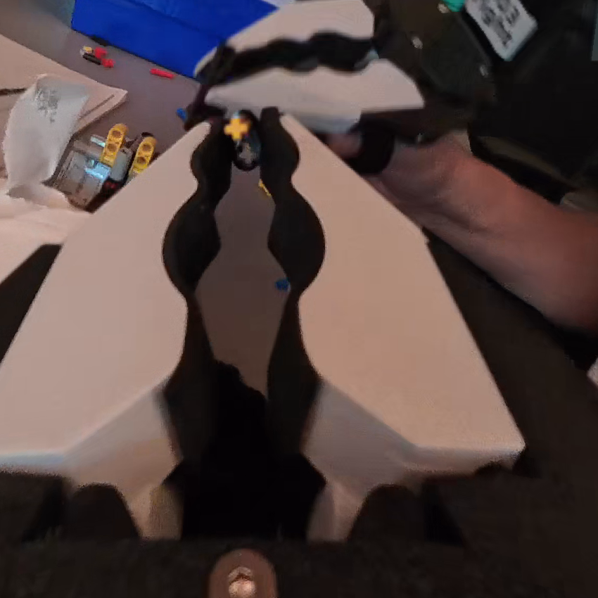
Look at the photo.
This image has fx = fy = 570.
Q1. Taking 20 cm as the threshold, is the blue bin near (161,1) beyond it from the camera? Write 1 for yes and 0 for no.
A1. 1

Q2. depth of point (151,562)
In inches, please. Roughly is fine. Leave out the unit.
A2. 2

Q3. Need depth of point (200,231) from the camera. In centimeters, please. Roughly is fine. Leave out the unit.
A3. 10

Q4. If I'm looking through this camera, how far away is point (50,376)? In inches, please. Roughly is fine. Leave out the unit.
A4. 3

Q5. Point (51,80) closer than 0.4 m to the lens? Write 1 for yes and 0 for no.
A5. 1

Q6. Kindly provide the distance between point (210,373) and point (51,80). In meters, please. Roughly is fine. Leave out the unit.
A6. 0.14

